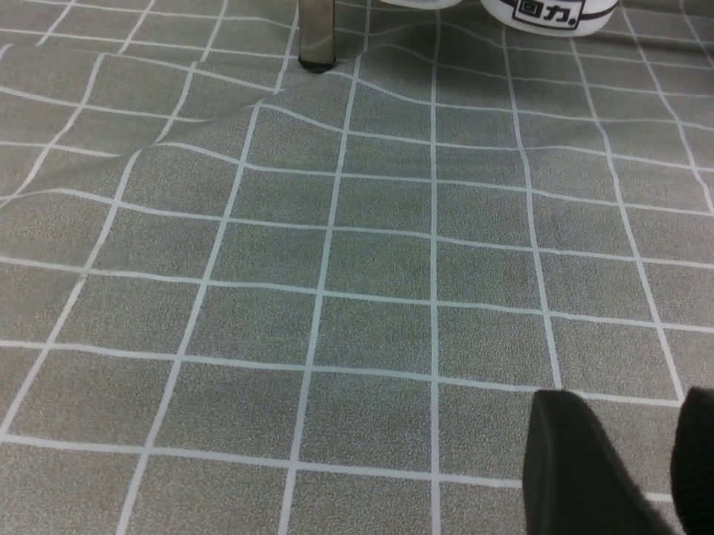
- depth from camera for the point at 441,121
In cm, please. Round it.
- 47 cm
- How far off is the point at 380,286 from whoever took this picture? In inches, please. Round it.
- 14 in
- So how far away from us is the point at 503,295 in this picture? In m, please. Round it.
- 0.36 m
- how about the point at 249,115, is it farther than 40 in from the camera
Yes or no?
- no
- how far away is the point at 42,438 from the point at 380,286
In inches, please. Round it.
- 7 in
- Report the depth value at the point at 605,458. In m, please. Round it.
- 0.09 m
